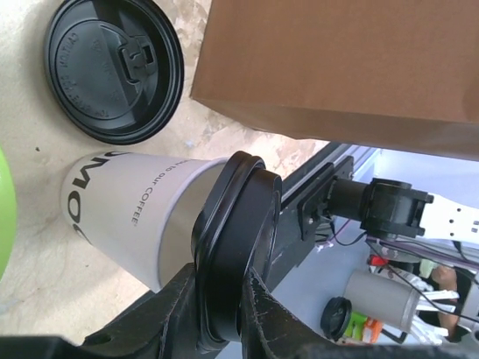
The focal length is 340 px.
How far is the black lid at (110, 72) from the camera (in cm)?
22.1
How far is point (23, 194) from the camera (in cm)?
20.0
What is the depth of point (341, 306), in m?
0.747
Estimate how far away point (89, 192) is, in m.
0.194
